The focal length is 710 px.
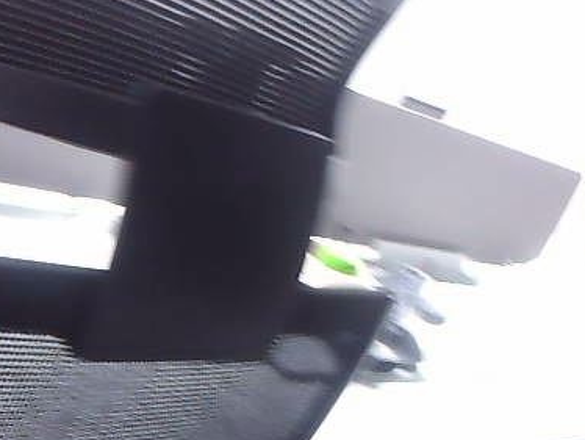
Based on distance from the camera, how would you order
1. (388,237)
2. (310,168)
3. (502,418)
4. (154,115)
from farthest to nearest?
(388,237), (502,418), (310,168), (154,115)

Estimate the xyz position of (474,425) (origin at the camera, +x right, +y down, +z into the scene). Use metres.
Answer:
(0.261, 0.295, 1.021)

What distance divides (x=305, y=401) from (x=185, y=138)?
304mm

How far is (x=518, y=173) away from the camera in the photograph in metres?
2.196

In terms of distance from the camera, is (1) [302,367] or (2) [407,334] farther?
(2) [407,334]

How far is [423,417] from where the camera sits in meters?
0.980

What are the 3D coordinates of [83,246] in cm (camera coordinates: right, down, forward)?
(-34.1, 4.3, 114.2)

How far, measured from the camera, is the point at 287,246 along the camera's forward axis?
0.413m

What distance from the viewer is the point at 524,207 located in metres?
2.303

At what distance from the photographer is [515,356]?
4.753 ft

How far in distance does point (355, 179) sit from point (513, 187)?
687mm

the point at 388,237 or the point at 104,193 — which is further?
the point at 388,237

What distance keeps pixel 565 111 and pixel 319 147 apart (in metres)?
2.423

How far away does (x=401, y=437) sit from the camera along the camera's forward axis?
893 mm

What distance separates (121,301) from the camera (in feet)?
1.171

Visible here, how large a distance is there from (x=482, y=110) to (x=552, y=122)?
10.88 inches

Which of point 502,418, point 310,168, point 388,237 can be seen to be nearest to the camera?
point 310,168

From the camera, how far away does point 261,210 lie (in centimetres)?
39.2

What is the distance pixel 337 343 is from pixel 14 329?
256 millimetres

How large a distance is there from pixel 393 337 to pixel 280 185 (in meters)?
0.763

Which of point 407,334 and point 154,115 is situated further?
point 407,334

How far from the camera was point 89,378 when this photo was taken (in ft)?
1.427

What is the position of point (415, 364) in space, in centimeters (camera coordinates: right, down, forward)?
(19.1, 22.4, 110.5)
